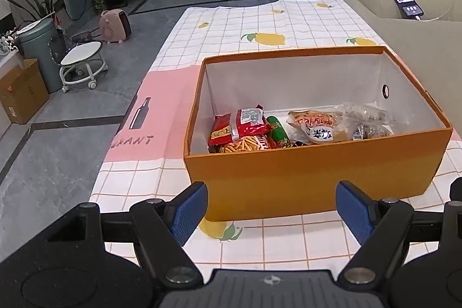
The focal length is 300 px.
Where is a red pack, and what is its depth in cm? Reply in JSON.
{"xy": [250, 123], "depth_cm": 41.3}
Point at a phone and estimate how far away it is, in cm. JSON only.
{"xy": [406, 3], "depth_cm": 93.7}
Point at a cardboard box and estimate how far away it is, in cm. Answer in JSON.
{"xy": [289, 181], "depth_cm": 31.4}
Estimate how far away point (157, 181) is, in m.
0.404
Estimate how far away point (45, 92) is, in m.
1.344
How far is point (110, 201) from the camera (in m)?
0.374
